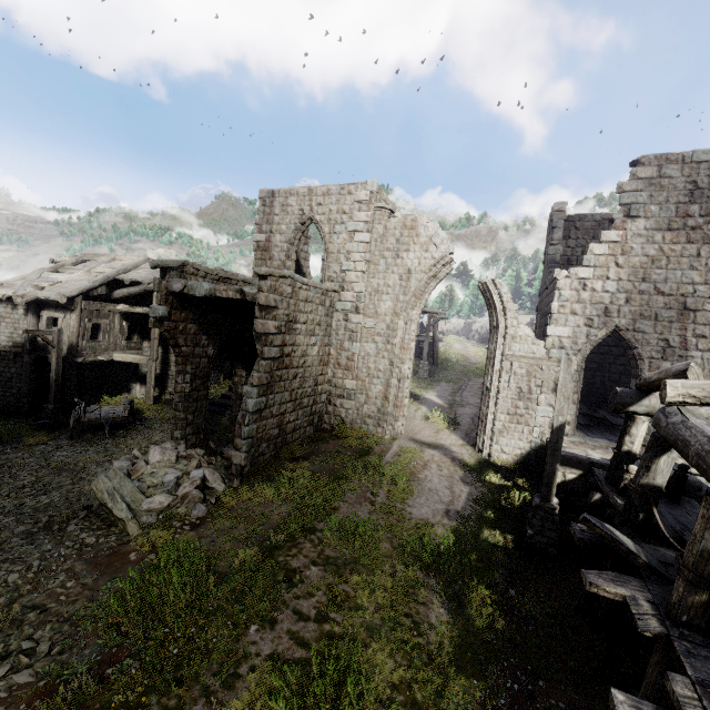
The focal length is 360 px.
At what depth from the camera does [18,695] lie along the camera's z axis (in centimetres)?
505

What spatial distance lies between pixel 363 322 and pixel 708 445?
38.3 ft

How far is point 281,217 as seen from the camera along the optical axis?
54.3 ft

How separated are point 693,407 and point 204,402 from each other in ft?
46.5

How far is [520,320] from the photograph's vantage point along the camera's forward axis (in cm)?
4791

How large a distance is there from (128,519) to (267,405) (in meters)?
4.81

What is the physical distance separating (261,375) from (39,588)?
663 cm

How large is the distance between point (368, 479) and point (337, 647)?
18.1 feet

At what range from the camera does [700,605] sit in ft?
13.4

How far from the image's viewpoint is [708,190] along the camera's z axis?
1106cm

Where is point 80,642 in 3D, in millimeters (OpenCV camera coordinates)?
(-4511, 4729, 5832)

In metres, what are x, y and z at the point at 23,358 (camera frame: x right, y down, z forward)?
(-16.57, 0.19, 17.77)

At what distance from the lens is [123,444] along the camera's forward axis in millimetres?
13727

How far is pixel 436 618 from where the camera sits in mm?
6574

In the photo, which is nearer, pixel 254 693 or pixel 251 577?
pixel 254 693

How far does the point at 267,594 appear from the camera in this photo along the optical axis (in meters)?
6.86

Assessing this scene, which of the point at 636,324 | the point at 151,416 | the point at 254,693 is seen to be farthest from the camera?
the point at 151,416

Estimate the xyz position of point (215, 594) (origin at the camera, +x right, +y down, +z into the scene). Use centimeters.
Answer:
(-265, 455, 676)

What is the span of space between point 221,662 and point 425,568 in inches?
162

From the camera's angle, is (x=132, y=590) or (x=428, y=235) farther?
(x=428, y=235)

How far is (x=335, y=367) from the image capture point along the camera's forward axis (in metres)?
15.6

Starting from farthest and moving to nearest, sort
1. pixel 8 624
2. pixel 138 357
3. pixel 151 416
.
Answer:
pixel 138 357 > pixel 151 416 > pixel 8 624
